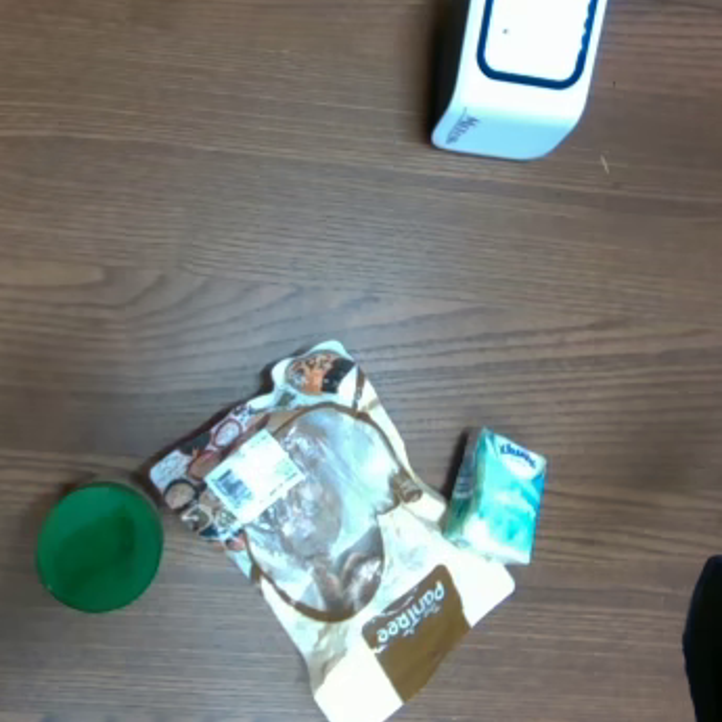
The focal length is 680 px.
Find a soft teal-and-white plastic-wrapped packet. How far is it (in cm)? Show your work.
Location: (503, 471)
Endpoints: (483, 552), (514, 441)
Size in pixels = sqrt((514 - 483)^2 + (552 - 441)^2) = 115 px
Real size: about 7.5 cm
Distance from the camera = focal length * real size / size in pixels = 680 * 7.5 / 115 = 44.3 cm
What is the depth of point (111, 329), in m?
0.448
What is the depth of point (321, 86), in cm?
48.2
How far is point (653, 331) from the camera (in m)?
0.499
